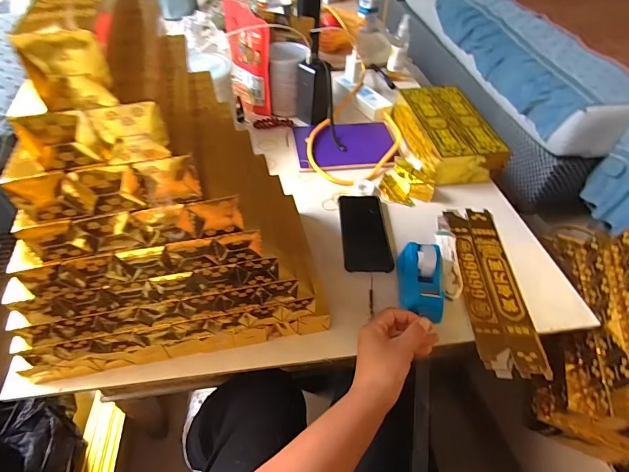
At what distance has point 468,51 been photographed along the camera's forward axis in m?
1.585

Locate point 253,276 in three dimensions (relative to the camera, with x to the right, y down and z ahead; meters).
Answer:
(-0.066, 0.043, 0.385)

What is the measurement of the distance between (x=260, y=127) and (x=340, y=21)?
20.04 inches

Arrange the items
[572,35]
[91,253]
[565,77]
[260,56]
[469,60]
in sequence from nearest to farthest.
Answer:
[91,253], [260,56], [565,77], [572,35], [469,60]

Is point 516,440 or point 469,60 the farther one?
point 469,60

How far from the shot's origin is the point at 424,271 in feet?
1.732

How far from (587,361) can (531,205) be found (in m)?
0.952

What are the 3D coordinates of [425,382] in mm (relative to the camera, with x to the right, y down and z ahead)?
(127, 171, 440)

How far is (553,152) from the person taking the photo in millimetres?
1197

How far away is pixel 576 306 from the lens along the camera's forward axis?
1.867 ft

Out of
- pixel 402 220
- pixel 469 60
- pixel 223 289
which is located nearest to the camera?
pixel 223 289

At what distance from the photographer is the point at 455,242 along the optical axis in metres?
0.612

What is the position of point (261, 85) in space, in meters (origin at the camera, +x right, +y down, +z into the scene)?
(-0.122, -0.339, 0.817)

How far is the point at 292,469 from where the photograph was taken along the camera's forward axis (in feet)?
1.046

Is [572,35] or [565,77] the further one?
[572,35]

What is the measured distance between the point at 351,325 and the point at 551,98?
3.657ft

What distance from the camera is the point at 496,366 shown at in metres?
0.497

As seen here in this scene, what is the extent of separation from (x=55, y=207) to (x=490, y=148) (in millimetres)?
696

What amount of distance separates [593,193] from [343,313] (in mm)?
1162

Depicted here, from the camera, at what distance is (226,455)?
46.8 centimetres

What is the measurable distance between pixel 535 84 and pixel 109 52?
1.343 metres

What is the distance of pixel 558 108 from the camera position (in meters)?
1.185

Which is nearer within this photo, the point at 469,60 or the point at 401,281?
the point at 401,281
